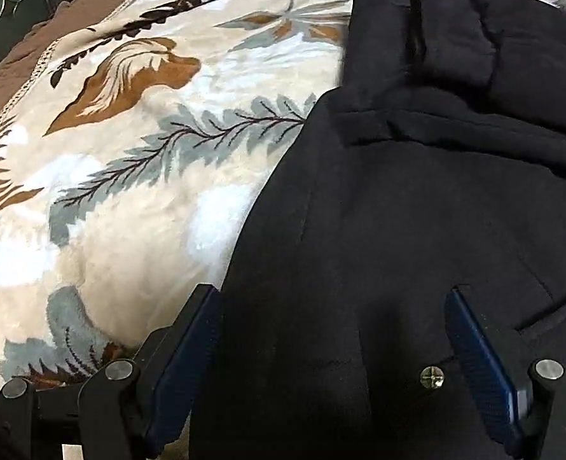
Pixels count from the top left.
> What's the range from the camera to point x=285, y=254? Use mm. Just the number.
168
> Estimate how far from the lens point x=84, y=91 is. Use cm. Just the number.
33.0
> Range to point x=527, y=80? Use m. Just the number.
0.186
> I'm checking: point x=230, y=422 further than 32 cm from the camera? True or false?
false
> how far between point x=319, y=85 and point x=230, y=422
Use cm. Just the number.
25.0
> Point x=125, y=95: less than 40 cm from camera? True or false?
true
